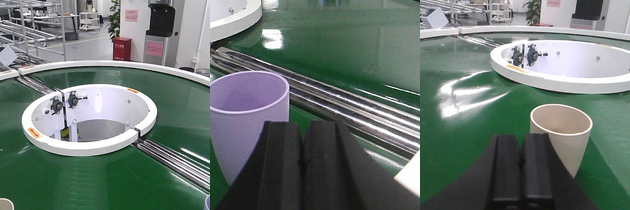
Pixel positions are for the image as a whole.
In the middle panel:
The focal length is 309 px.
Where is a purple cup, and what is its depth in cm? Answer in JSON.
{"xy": [241, 127], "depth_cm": 24.4}
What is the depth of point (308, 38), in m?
0.675
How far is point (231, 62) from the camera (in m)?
0.580
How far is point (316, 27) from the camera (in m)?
0.750
